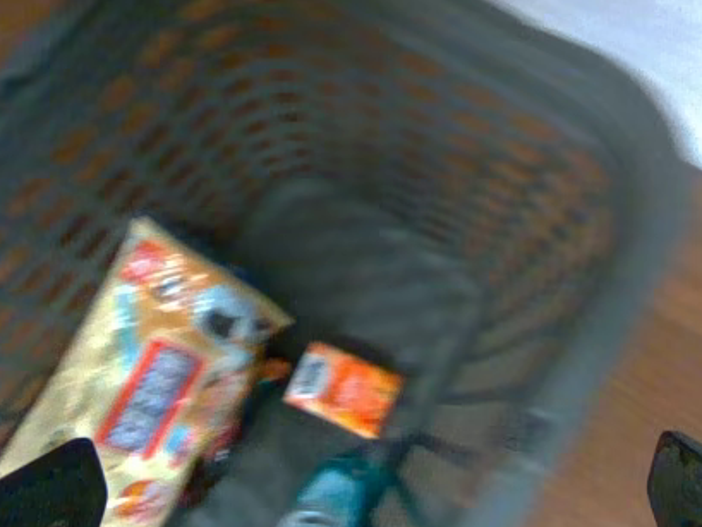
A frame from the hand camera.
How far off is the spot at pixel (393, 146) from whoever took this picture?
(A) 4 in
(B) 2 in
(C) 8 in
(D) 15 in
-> (D) 15 in
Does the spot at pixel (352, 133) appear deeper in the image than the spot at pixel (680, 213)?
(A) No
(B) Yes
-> (B) Yes
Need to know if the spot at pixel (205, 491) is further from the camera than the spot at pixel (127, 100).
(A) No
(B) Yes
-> (B) Yes
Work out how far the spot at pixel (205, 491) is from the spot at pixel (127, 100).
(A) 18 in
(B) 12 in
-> (B) 12 in
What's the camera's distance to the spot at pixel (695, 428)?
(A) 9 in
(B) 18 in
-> (B) 18 in
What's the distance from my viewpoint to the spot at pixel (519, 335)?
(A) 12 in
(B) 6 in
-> (A) 12 in
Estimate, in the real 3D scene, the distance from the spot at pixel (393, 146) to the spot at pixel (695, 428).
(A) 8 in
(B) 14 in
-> (B) 14 in
